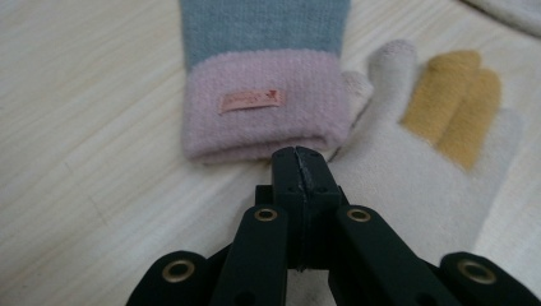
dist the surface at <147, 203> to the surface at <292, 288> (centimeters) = 7.8
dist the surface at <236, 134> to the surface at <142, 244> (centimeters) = 6.6
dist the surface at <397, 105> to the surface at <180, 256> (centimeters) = 13.1
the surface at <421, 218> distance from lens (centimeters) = 12.2
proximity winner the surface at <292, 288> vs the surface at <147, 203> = surface at <292, 288>
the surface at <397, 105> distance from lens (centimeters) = 14.5
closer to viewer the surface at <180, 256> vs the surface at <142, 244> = surface at <180, 256>
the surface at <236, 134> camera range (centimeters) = 12.3
